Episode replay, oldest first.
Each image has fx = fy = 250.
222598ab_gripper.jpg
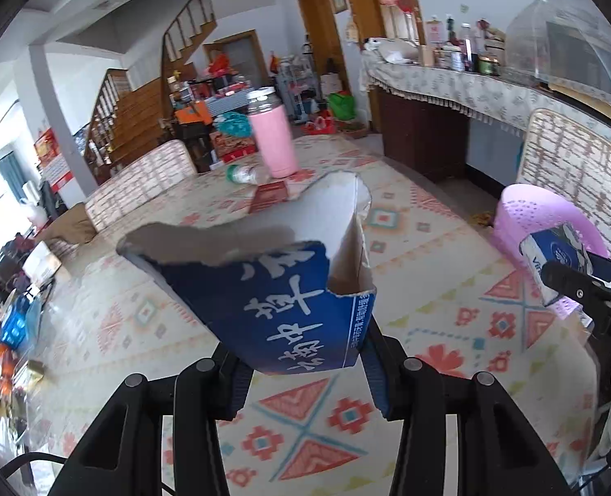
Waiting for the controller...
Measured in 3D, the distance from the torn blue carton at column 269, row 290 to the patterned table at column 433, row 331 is 20.9 centimeters.
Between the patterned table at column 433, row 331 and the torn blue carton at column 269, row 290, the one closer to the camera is the torn blue carton.
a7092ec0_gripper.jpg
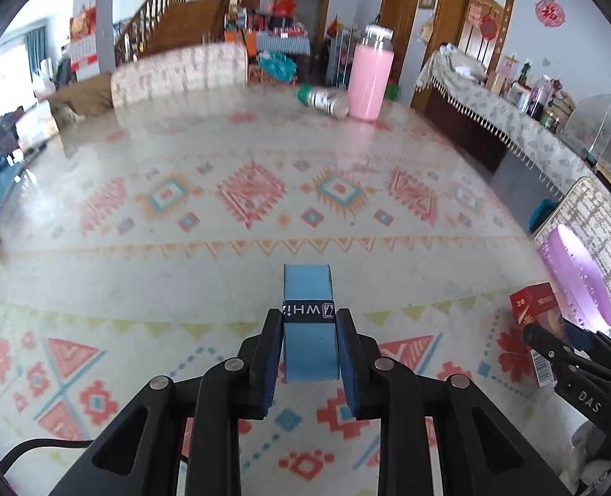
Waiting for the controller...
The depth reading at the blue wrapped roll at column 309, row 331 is 10.8 centimeters.
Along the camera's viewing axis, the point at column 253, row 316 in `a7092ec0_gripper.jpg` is 16.3 centimeters out.
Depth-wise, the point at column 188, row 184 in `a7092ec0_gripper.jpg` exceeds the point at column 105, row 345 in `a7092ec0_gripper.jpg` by 12.1 centimeters.
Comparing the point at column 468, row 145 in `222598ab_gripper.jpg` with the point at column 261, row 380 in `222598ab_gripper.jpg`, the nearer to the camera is the point at column 261, row 380 in `222598ab_gripper.jpg`.
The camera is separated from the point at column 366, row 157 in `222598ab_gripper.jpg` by 48.9 centimeters.
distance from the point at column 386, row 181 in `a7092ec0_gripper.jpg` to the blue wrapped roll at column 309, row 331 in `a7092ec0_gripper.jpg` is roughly 23.5 centimeters
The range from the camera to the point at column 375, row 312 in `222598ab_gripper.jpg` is 23.8 centimeters.
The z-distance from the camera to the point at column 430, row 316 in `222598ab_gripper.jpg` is 21.8 centimeters.
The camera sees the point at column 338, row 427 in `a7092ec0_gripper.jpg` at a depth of 11.9 centimeters.
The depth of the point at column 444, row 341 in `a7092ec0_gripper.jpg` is 15.9 centimeters.
